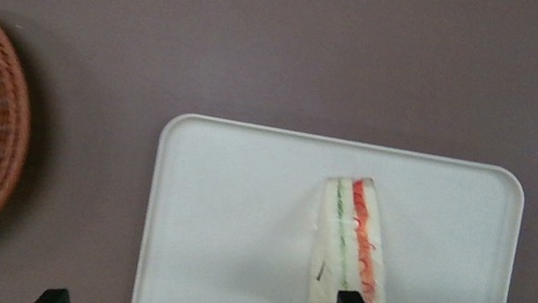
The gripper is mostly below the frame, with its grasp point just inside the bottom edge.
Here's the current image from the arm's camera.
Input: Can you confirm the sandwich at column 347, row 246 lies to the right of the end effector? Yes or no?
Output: yes
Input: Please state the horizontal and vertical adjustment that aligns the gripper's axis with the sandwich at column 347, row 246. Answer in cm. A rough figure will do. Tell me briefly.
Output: Shift 12 cm right and 9 cm down.
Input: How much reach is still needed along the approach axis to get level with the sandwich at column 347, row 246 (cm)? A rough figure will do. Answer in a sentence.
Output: Only counting the approach direction, the sandwich at column 347, row 246 is forward of the fingertip plane by 28 cm.
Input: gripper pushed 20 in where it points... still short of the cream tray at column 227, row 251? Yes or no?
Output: no
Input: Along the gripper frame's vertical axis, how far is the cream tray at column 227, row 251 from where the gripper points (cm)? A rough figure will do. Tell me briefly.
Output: It's 11 cm down in the gripper's frame.
